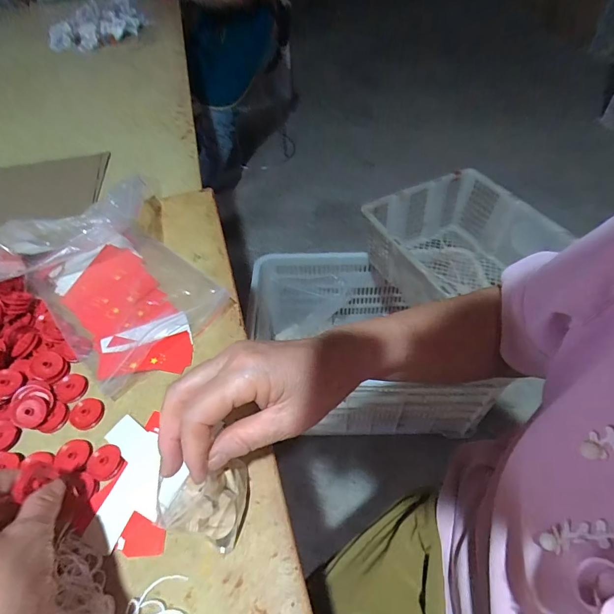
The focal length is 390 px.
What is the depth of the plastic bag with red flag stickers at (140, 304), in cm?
42.6
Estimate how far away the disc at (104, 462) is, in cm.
33.2
